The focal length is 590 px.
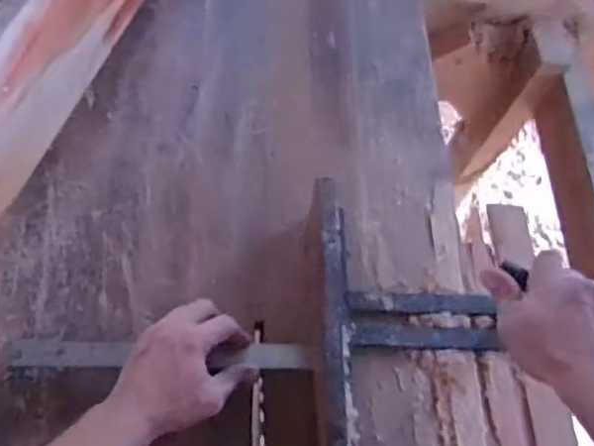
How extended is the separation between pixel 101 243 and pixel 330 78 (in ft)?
1.214

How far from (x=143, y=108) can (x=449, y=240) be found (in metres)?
0.407

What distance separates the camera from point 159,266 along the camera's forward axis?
0.636 meters

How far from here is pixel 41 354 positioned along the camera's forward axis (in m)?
0.574

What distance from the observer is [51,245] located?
630 millimetres

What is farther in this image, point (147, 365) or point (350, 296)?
point (350, 296)

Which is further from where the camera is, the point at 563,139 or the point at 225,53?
the point at 563,139

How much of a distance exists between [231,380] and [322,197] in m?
0.210

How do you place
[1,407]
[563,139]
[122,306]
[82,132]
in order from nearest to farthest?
[1,407]
[122,306]
[82,132]
[563,139]

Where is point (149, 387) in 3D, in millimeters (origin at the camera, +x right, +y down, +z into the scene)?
(-126, 141, 500)

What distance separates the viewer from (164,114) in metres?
0.732

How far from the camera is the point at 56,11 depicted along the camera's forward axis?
2.112 feet

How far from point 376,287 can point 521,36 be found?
0.560m

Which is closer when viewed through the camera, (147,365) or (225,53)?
(147,365)

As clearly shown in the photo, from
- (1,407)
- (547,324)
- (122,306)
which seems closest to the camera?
(547,324)

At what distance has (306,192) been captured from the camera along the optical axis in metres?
0.691

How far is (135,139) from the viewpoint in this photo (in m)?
0.710

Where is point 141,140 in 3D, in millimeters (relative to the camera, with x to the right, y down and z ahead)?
(-191, -101, 710)

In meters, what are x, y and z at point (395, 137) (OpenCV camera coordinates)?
(0.124, -0.108, 0.753)

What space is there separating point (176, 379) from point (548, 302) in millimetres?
322

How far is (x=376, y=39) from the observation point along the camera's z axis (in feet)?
2.730

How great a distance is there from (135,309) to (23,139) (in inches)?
8.96

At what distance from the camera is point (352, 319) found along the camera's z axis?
62.1cm
